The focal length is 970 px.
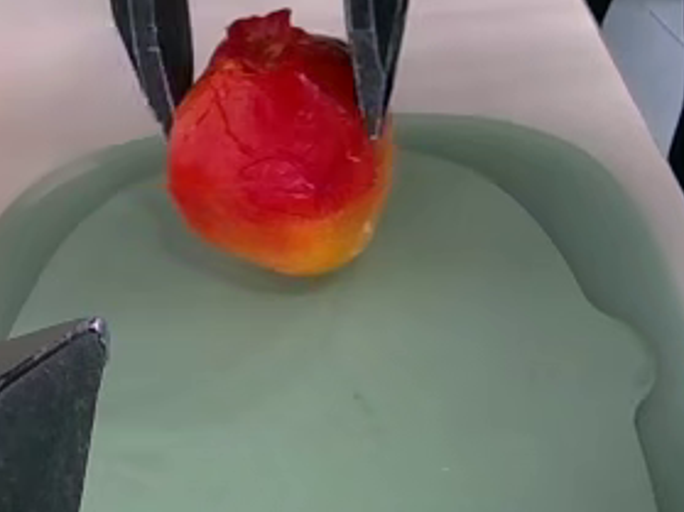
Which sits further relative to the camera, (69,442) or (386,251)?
(386,251)

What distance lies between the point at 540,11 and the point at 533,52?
0.095ft

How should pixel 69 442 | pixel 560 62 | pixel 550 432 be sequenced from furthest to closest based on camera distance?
pixel 560 62 > pixel 550 432 > pixel 69 442

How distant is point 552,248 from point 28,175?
0.172 meters

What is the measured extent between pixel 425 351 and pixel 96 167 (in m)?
0.132

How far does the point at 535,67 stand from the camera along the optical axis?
1.169 feet

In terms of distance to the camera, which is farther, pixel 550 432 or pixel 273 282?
pixel 273 282

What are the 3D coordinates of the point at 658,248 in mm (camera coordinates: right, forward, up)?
(92, 282, 2)

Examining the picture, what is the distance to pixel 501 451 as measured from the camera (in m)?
0.236

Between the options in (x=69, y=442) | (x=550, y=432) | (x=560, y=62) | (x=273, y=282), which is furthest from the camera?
(x=560, y=62)

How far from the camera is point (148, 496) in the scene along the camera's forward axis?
23.4 centimetres

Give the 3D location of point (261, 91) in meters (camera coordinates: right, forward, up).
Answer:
(-0.020, 0.246, 0.041)

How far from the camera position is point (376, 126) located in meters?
0.252

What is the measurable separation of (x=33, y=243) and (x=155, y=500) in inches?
4.11

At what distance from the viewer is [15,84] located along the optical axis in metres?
0.363

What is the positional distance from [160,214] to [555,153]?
0.415 ft

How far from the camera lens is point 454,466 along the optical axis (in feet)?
0.766

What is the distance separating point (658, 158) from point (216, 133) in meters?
0.150

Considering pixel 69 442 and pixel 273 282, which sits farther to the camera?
pixel 273 282

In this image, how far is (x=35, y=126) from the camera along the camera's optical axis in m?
0.344

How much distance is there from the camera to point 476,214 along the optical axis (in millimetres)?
296

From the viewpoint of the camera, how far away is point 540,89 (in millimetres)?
346

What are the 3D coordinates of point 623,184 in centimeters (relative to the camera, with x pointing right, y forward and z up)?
(8.8, 30.6, 2.2)
